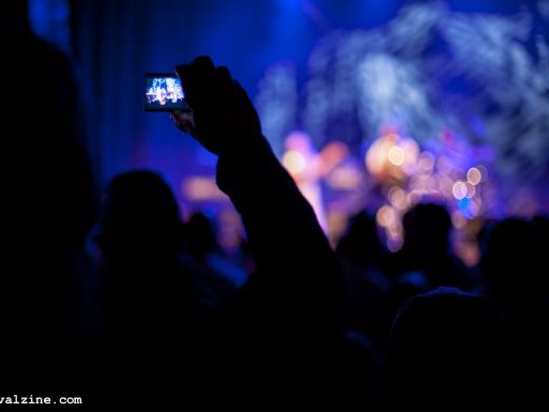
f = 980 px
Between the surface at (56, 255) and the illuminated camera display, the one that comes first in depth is the surface at (56, 255).
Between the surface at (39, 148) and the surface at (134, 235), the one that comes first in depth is the surface at (39, 148).
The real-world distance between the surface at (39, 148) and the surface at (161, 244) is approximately 2 feet.
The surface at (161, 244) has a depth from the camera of 5 feet.
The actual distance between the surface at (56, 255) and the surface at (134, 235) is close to 2 feet.
